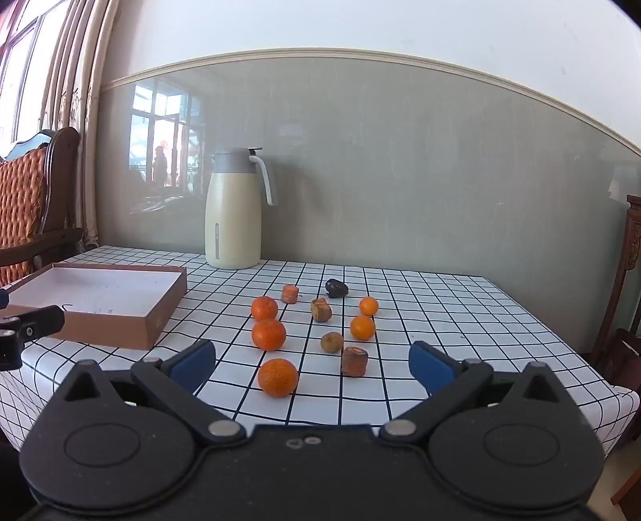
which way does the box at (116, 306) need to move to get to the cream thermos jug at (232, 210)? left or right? right
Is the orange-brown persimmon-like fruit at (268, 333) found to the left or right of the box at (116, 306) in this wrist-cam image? right
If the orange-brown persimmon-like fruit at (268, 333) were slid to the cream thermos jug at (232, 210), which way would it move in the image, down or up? up
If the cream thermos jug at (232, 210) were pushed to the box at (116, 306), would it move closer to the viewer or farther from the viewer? closer
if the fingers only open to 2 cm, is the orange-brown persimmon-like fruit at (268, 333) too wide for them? yes
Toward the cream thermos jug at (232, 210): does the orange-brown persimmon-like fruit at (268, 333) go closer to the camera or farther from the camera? farther
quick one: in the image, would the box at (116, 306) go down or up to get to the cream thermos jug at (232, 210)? up
